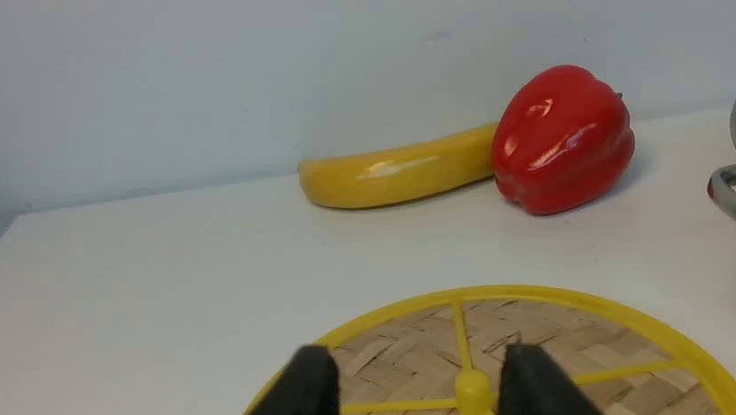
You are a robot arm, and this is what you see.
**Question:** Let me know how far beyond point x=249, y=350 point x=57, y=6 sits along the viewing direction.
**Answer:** Approximately 91 mm.

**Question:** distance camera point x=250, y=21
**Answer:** Depth: 514 mm.

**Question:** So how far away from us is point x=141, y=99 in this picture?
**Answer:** 538 mm from the camera.

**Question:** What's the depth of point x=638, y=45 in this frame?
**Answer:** Maybe 528 mm.

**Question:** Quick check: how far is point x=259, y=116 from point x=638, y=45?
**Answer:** Roughly 257 mm in a straight line.

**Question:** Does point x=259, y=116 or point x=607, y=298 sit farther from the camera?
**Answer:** My answer is point x=259, y=116.

